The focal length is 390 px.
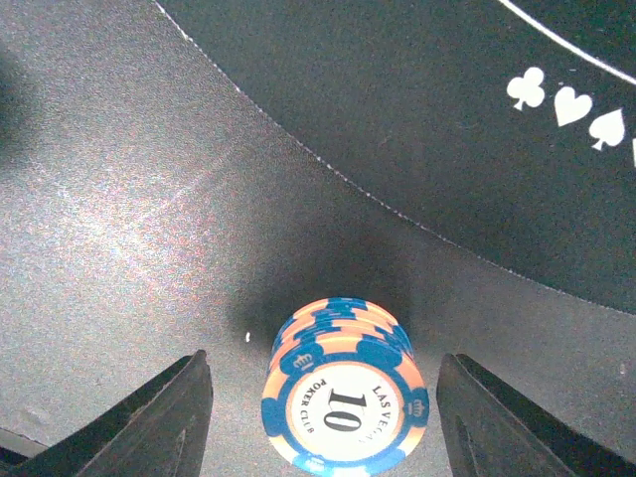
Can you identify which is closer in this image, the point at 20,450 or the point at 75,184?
the point at 75,184

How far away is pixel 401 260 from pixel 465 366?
0.031 metres

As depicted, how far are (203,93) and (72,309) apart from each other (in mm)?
71

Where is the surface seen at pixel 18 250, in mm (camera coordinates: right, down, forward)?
(-81, 3, 106)

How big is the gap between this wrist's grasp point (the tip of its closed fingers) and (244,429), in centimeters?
4.1

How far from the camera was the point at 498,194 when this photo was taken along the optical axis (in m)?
0.095

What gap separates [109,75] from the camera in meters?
0.092

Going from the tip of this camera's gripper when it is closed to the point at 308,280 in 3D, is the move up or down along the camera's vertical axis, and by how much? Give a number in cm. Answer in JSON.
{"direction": "up", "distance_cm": 2.2}

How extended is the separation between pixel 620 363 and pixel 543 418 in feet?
0.225

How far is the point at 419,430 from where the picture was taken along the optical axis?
0.090 m

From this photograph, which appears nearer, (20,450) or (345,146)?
(345,146)

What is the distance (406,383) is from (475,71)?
0.237 ft

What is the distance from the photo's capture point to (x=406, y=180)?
95 mm

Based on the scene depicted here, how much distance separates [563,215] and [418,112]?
4.5cm

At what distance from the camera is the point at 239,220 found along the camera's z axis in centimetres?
10.1

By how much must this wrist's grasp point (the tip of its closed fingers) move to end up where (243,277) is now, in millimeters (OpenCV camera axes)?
(-22, -23, 9)

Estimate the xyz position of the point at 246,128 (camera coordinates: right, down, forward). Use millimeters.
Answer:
(-16, -27, 94)

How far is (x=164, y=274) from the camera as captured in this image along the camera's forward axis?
106 millimetres

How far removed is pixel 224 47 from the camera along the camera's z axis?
8.8 cm

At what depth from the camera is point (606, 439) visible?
11.4cm

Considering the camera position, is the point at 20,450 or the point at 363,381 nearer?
the point at 363,381

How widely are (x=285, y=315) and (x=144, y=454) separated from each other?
0.051 metres

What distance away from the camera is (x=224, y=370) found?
0.371ft

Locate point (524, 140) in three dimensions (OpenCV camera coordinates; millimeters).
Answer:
(50, -23, 91)

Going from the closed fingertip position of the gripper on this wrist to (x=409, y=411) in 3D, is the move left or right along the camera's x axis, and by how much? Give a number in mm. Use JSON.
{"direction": "right", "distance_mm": 19}
